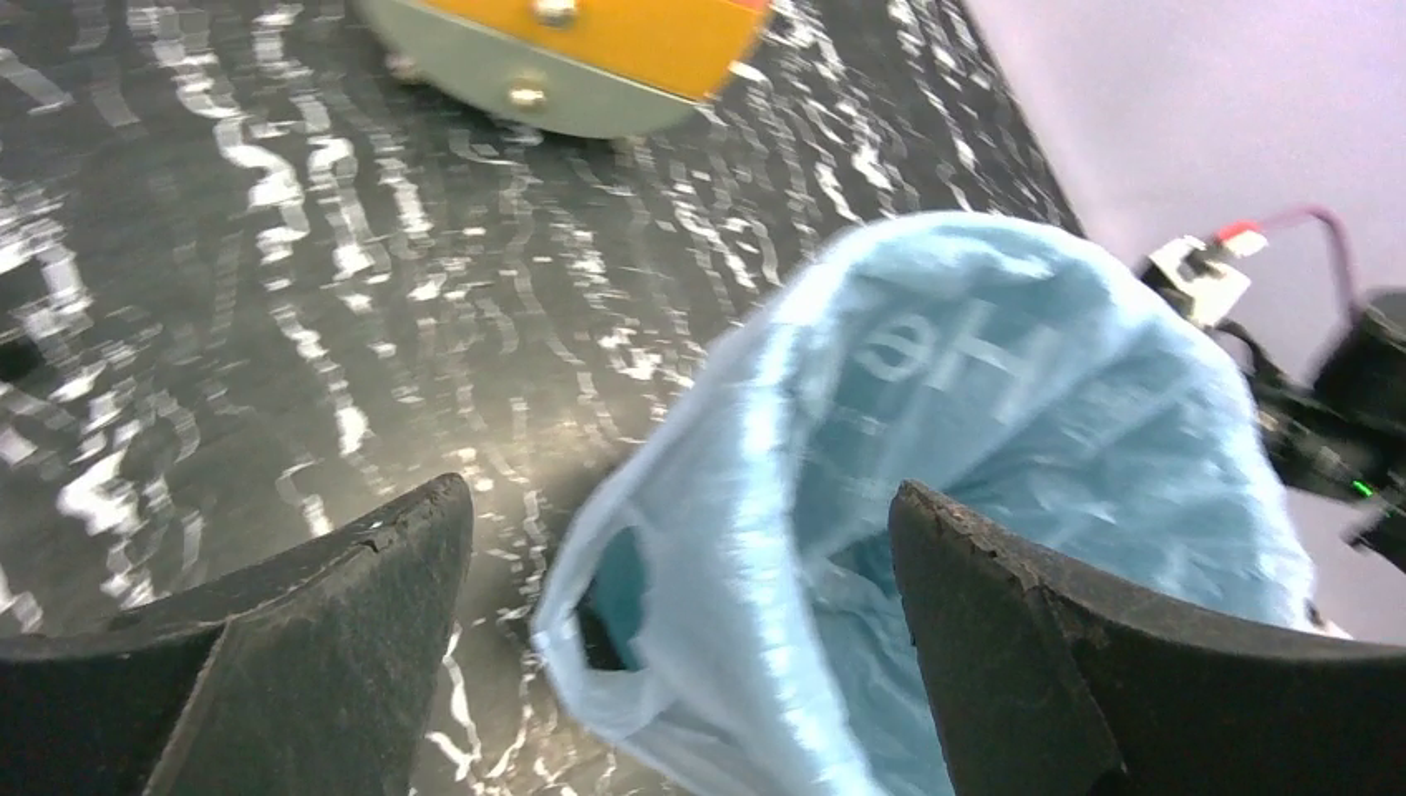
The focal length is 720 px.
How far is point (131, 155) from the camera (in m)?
0.415
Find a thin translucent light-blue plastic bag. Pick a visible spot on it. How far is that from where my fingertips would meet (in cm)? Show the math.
Where the fingertips would meet: pixel (678, 490), depth: about 14.9 cm
Thin translucent light-blue plastic bag: pixel (964, 360), depth: about 34.7 cm
Forward = object depth - fingertip depth = 34.7 - 14.9 = 19.8 cm
Right of the fingertips: about 13.5 cm
Down from the fingertips: about -3.9 cm
Straight-line distance = sqrt(forward^2 + right^2 + down^2) = sqrt(19.8^2 + 13.5^2 + (-3.9)^2) = 24.3 cm
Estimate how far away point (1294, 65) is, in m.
0.587
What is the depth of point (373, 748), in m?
0.102
